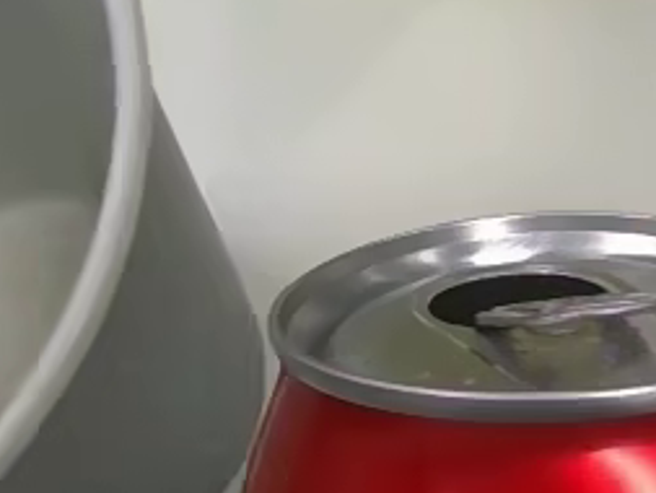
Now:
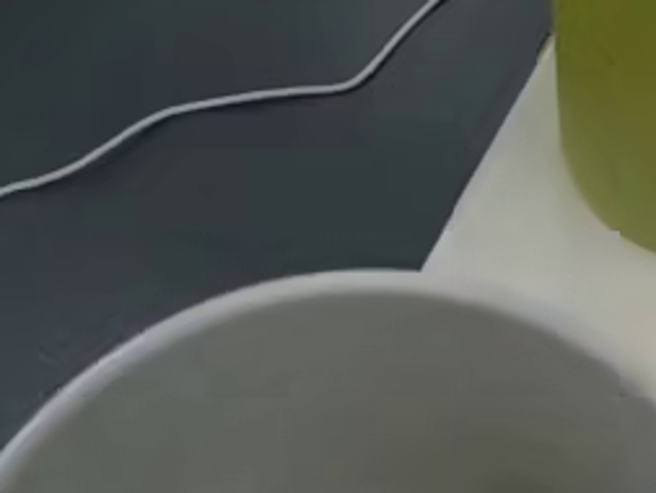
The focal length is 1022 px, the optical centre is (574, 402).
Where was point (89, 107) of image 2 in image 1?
out of view
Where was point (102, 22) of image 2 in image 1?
out of view
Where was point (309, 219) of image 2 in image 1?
hidden
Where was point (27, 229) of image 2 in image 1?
out of view
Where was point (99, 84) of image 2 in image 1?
out of view
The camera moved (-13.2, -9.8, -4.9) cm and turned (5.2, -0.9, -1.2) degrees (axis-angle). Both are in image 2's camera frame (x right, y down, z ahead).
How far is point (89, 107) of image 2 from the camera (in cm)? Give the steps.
Same point in image 1: out of view, so can't triangulate
Depth ≈ 138.7 cm
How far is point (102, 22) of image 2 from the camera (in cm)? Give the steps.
Same point in image 1: out of view, so can't triangulate
Depth ≈ 142.4 cm
